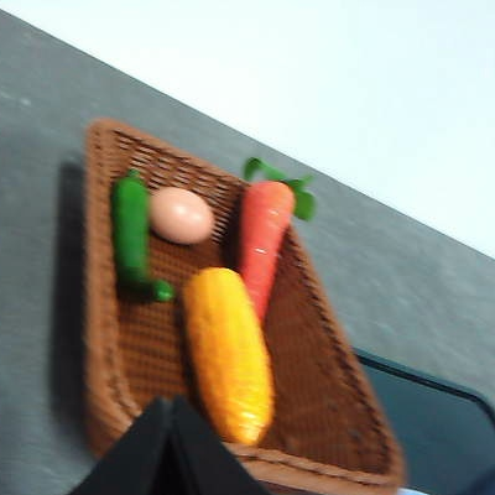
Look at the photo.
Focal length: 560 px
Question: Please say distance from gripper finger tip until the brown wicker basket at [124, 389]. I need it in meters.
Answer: 0.133

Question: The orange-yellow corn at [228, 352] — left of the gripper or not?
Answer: no

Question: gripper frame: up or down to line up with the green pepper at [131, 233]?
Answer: down

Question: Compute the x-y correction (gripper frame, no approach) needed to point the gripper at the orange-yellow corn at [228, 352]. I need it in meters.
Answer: 0.034 to the right; 0.088 down

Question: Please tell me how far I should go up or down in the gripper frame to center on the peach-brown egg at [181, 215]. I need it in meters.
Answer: 0.039 down

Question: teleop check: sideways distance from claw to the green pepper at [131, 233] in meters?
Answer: 0.028 to the left

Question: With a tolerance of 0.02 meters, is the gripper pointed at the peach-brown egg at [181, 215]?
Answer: no

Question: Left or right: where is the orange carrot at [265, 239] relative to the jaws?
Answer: right

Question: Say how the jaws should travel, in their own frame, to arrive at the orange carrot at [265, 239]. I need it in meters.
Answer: 0.077 to the right; 0.059 down; 0.329 forward

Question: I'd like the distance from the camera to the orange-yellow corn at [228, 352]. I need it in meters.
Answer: 0.334

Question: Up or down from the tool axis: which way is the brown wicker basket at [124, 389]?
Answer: down

